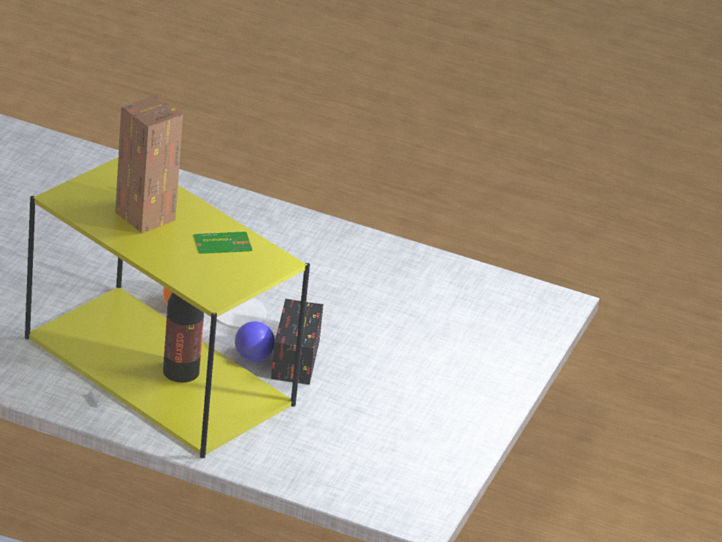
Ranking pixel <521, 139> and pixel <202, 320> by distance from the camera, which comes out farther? pixel <521, 139>
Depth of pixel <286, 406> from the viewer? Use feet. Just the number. 16.4
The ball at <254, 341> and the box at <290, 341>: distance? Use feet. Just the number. 0.2
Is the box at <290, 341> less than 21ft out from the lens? Yep
